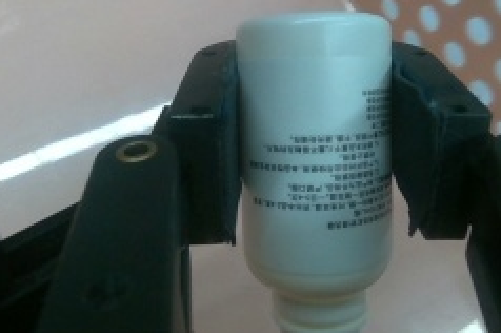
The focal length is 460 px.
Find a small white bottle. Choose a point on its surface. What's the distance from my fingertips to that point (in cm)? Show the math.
Where the fingertips would meet: at (306, 90), depth ≈ 10.8 cm
Small white bottle: at (312, 55), depth ≈ 7.7 cm
Forward = object depth - fingertip depth = 7.7 - 10.8 = -3.1 cm
Right of the fingertips ≈ 0.0 cm
Down from the fingertips ≈ -0.4 cm
Distance = √(forward² + right² + down²) = √((-3.1)² + 0.0² + (-0.4)²) = 3.1 cm
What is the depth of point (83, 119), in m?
0.169
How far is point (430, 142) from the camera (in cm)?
7.4
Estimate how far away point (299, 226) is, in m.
0.079
